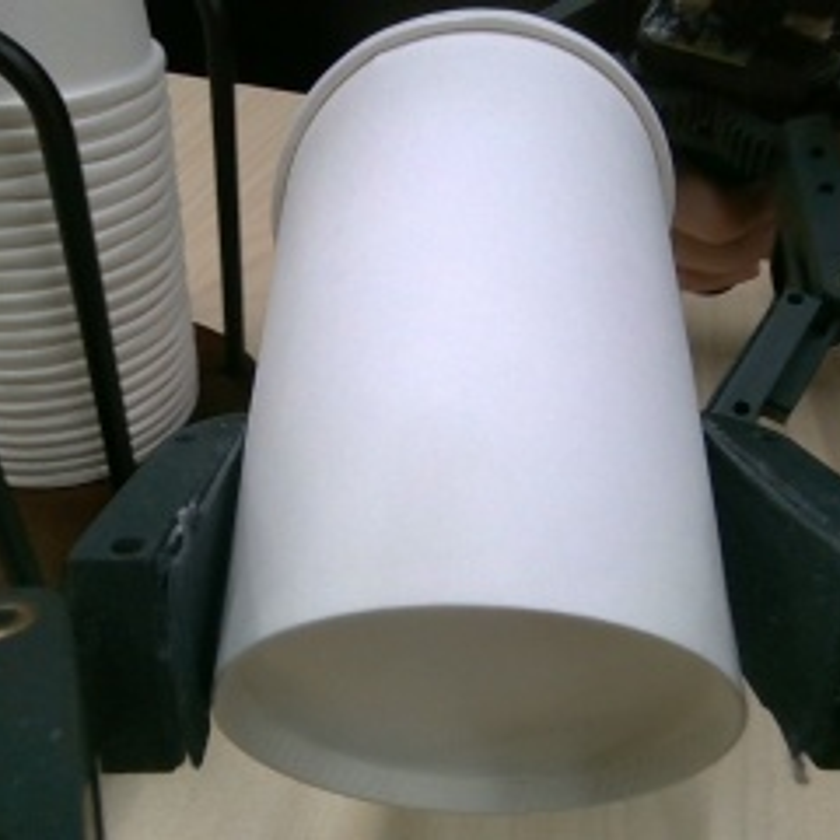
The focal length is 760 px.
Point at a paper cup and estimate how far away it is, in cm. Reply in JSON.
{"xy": [481, 642], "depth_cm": 6.4}
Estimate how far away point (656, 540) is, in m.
0.067
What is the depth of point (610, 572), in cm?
6.3
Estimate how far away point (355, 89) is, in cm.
9.9
